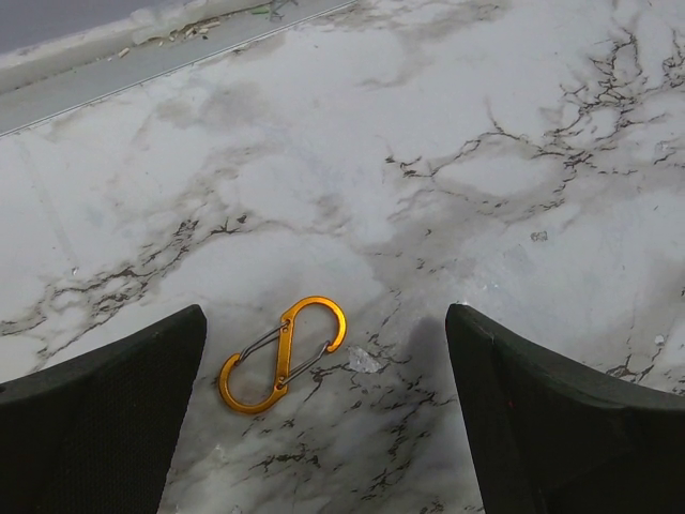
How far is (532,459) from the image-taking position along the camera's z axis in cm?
8.3

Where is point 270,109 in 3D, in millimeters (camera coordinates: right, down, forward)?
(-33, -65, 179)

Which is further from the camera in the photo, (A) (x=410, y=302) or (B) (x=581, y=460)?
(A) (x=410, y=302)

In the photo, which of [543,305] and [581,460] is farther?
[543,305]

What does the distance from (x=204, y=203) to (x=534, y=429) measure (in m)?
0.137

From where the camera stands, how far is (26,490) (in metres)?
0.066

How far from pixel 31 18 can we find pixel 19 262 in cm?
11.1

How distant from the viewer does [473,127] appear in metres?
0.186

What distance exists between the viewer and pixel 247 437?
145mm

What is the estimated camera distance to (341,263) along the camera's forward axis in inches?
6.47

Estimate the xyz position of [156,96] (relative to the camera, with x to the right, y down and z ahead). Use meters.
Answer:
(-0.080, -0.070, 0.176)

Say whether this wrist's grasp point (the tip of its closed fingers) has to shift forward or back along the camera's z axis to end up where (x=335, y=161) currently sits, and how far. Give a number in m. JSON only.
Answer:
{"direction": "forward", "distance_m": 0.026}

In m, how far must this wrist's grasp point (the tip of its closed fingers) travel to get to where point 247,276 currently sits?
0.035

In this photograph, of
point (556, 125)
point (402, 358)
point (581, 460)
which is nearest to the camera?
point (581, 460)

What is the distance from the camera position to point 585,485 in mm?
67

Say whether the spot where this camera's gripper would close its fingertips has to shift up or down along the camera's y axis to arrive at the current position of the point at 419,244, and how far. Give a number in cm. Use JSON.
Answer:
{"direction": "up", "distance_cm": 2.6}

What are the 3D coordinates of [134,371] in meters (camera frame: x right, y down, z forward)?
(-0.049, 0.025, 0.097)

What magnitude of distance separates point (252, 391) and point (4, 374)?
85 millimetres

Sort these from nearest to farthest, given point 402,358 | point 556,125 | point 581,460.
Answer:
point 581,460
point 402,358
point 556,125

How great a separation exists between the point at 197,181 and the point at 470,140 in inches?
4.62

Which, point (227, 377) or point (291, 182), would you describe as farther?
point (291, 182)

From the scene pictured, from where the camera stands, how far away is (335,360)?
15.5cm

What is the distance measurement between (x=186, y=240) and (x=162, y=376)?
6.4 centimetres

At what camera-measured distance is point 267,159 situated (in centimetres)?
17.3

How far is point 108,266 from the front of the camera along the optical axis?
156mm

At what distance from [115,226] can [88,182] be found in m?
0.022

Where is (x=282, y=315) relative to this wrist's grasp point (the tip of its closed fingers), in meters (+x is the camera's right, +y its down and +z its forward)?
(-0.017, 0.001, 0.007)
